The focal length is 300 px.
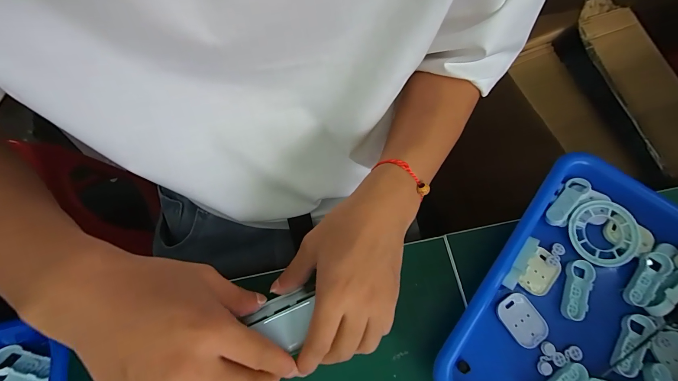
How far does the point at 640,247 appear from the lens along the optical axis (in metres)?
0.27

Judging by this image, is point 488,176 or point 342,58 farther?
point 488,176

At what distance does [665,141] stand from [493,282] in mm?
558

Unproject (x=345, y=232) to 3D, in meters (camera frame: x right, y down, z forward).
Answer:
(0.005, 0.030, 0.216)

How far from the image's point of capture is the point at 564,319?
24.8 centimetres

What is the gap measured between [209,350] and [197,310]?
0.02 meters

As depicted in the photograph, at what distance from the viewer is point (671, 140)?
52.8 centimetres

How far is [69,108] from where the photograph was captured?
0.19m

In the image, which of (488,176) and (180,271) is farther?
(488,176)

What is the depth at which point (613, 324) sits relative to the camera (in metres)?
0.25

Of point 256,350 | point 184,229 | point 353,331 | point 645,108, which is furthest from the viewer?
point 645,108

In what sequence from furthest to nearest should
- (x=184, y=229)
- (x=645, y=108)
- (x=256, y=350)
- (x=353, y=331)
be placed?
(x=645, y=108) > (x=184, y=229) > (x=353, y=331) > (x=256, y=350)

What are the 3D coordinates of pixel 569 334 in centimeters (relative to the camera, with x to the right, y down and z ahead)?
(18.7, 11.6, 24.4)

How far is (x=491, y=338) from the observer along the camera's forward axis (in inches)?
9.70

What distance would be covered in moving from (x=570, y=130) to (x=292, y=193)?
638 mm

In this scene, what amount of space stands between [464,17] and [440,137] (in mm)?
91

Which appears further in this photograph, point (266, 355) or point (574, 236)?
point (574, 236)

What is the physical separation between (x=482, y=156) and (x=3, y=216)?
27.07 inches

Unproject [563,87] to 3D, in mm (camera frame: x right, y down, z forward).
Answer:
(474, -217, 636)

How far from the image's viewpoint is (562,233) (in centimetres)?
27.4

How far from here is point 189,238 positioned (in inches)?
13.72

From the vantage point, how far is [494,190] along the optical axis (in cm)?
61.3

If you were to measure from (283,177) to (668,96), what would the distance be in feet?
2.43
